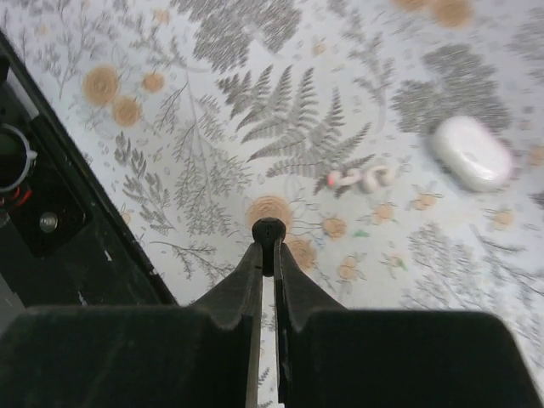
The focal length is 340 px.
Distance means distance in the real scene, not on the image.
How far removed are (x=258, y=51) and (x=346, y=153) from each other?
12.6 centimetres

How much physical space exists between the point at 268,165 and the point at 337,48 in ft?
0.40

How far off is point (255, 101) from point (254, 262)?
0.730ft

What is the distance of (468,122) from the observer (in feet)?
0.84

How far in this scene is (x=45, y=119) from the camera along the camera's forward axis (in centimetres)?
33.9

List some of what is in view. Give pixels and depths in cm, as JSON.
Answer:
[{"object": "white oval case", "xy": [470, 153], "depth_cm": 25.4}, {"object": "tiny black earbud", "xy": [269, 229], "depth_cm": 15.1}]

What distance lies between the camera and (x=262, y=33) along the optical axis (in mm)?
309

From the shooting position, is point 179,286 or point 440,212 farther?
point 179,286

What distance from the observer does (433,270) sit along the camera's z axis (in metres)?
0.27

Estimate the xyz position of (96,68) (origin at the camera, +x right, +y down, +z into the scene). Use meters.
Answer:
(-0.177, -0.140, 0.333)

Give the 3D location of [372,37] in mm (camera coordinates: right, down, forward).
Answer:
(89, -151, 294)

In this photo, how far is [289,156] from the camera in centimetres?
29.8

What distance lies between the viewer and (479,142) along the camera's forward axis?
25.3 centimetres

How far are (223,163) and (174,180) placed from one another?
0.161ft

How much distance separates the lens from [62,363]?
3.1 cm

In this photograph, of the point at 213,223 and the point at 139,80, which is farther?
the point at 139,80

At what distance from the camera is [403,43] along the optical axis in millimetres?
290
